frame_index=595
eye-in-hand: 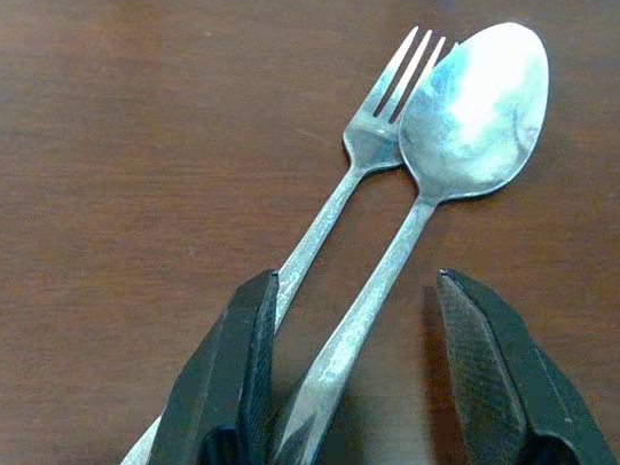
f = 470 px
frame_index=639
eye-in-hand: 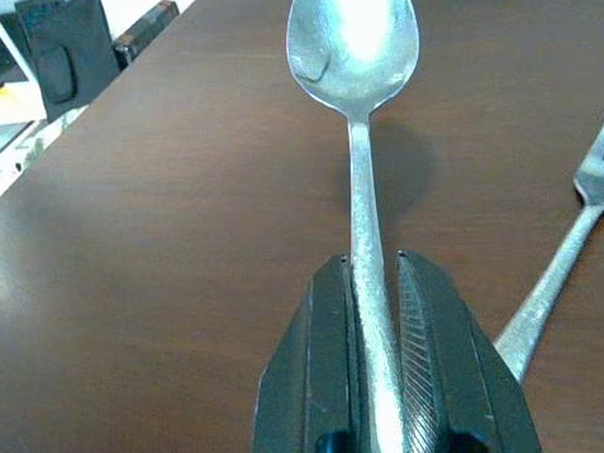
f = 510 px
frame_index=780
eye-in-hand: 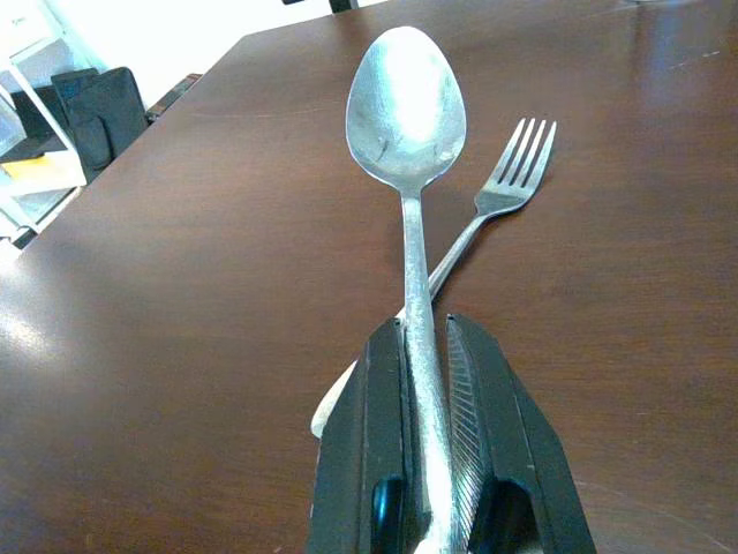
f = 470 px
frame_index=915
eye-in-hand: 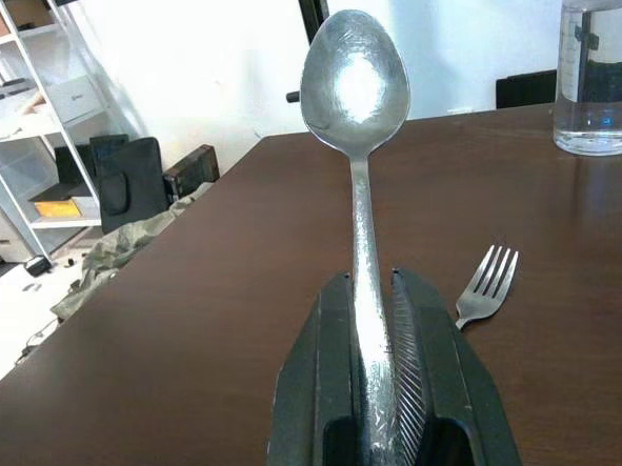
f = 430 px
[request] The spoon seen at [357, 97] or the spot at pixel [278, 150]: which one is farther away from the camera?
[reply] the spot at pixel [278, 150]
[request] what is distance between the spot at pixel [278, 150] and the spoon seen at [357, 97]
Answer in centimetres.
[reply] 43.0 cm
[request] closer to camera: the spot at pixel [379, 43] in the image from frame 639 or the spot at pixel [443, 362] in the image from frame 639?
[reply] the spot at pixel [443, 362] in the image from frame 639
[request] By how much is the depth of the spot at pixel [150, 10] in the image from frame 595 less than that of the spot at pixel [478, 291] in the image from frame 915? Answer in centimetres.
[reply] 6.3 cm
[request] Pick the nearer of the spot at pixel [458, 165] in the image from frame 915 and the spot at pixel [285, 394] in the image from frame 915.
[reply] the spot at pixel [285, 394] in the image from frame 915
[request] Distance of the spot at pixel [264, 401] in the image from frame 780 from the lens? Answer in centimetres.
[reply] 15.9 cm
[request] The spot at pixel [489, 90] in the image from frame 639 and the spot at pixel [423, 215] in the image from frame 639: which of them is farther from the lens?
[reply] the spot at pixel [489, 90] in the image from frame 639
